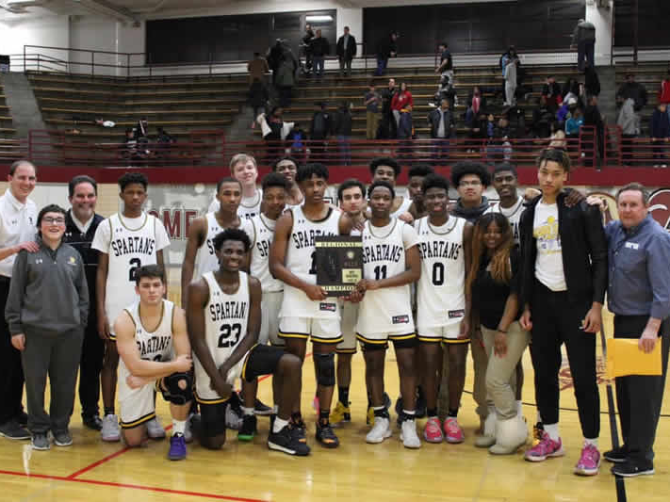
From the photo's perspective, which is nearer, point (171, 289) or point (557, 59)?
point (171, 289)

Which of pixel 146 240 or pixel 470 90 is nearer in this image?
pixel 146 240

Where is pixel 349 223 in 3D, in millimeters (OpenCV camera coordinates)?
(104, -201, 5384)

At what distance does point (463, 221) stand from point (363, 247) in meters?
0.77

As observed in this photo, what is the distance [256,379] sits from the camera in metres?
5.46

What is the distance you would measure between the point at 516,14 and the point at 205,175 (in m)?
11.7

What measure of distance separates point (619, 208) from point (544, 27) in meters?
20.3

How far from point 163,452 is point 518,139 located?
12841 millimetres

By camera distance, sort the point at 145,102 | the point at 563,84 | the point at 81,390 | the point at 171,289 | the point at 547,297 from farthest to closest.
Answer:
the point at 145,102
the point at 563,84
the point at 171,289
the point at 81,390
the point at 547,297

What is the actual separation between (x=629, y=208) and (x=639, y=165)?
14.1m

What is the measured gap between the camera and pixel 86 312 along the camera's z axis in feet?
17.2

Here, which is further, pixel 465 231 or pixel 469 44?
pixel 469 44

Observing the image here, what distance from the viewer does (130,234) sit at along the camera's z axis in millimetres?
5433

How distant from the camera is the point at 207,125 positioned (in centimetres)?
2269

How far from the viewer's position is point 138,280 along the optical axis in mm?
5001

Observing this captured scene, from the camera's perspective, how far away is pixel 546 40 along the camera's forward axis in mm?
23120

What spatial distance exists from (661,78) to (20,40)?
22040 millimetres

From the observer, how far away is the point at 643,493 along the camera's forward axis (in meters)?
4.41

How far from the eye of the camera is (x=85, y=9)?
25209 mm

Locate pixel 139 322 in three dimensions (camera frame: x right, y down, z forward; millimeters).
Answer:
(-1352, 496, 5047)

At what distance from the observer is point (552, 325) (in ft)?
15.8

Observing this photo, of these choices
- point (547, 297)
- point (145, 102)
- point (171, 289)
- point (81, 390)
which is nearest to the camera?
point (547, 297)

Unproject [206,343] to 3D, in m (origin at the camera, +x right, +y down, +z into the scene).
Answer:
(-0.90, 0.65, 5.13)
